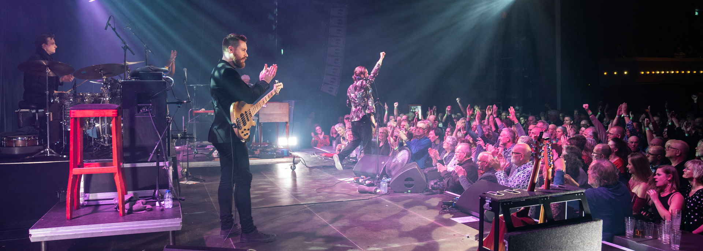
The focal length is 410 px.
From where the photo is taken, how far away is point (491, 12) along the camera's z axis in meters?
12.9

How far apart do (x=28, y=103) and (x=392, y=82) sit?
29.2 feet

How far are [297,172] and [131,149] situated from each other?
12.7ft

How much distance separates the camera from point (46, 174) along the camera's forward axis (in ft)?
14.0

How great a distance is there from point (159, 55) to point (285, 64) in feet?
11.8

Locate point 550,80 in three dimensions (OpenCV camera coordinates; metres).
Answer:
(5.86, -1.34, 12.11)

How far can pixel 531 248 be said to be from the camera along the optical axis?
2078 millimetres

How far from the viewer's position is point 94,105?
126 inches

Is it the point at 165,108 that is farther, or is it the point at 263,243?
the point at 165,108

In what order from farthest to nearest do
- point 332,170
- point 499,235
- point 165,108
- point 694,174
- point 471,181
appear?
1. point 332,170
2. point 471,181
3. point 165,108
4. point 694,174
5. point 499,235

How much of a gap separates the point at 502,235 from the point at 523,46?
1113cm

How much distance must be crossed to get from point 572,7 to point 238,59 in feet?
37.6

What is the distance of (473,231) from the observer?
3.83 metres

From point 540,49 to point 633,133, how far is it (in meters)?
6.78

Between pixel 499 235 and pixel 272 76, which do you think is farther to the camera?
pixel 272 76

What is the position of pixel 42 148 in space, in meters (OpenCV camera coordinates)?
(-3.99, 0.30, 5.31)

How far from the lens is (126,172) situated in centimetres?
379

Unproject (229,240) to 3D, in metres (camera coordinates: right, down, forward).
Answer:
(-1.06, 1.00, 3.57)

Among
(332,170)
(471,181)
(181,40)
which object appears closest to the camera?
(471,181)

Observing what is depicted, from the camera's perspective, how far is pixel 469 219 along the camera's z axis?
4227mm

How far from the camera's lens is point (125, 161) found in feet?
12.7

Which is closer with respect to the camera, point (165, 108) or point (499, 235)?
point (499, 235)

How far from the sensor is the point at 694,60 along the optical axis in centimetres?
1258
